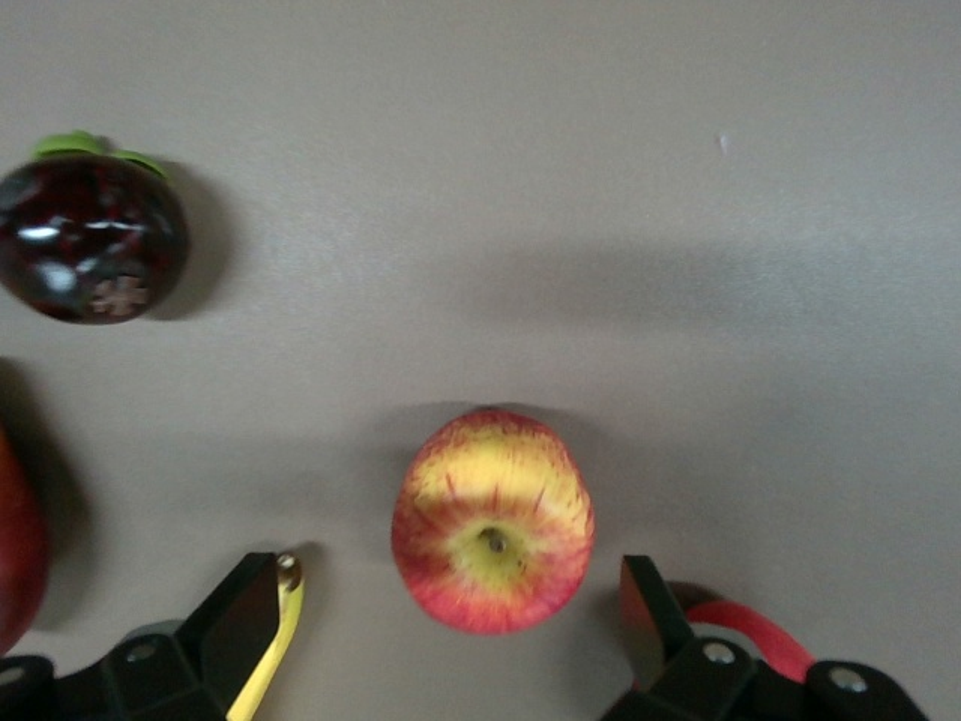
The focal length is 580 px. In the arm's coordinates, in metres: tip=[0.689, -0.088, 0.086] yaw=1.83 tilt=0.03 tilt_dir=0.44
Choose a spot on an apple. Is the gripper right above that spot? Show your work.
Apple: pixel (494, 518)
Spot straight below the gripper: (452, 553)
Error right in the picture ≈ 0.014 m
Error up in the picture ≈ 0.012 m
Picture right, in the arm's axes = (cos(yaw), sin(yaw)) = (cos(1.83), sin(1.83)) = (-0.256, 0.967)
Picture up, in the arm's axes = (-sin(yaw), cos(yaw)) = (-0.967, -0.256)
Move = error right × picture right + error up × picture up = 0.014 × (-0.256, 0.967) + 0.012 × (-0.967, -0.256) = (-0.015, 0.010) m
Goal = tip + move = (0.689, -0.088) + (-0.015, 0.010) = (0.674, -0.078) m
Length of the move = √((-0.015)² + 0.010²) = 0.018 m
Lined up (within 0.02 m)? 0.018 < 0.02, so yes
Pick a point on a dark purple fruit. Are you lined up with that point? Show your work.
Dark purple fruit: pixel (89, 239)
Spot straight below the gripper: (452, 553)
Error right in the picture ≈ -0.115 m
Error up in the picture ≈ 0.102 m
Picture right, in the arm's axes = (cos(yaw), sin(yaw)) = (cos(1.83), sin(1.83)) = (-0.256, 0.967)
Picture up, in the arm's axes = (-sin(yaw), cos(yaw)) = (-0.967, -0.256)
Move = error right × picture right + error up × picture up = -0.115 × (-0.256, 0.967) + 0.102 × (-0.967, -0.256) = (-0.069, -0.137) m
Goal = tip + move = (0.689, -0.088) + (-0.069, -0.137) = (0.620, -0.225) m
Length of the move = √((-0.069)² + (-0.137)²) = 0.153 m
Lined up (within 0.02 m)? 0.153 ≥ 0.02, so no
